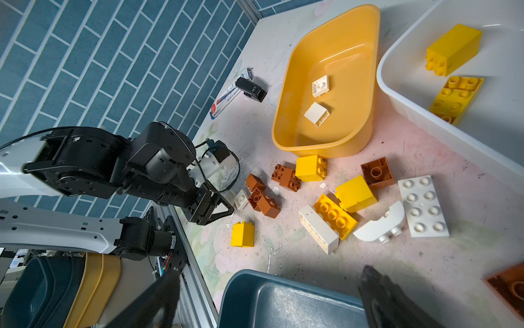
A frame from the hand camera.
Q: In which horizontal direction must the white tub at (481, 126) be translated to be centred in the frame?
A: left
Q: Which way must the white tub at (481, 126) move to reach the yellow tub at (337, 50), left or right?
A: left
Q: The direction from the white tub at (481, 126) to the yellow tub at (337, 50) in the image: down or up?
A: up
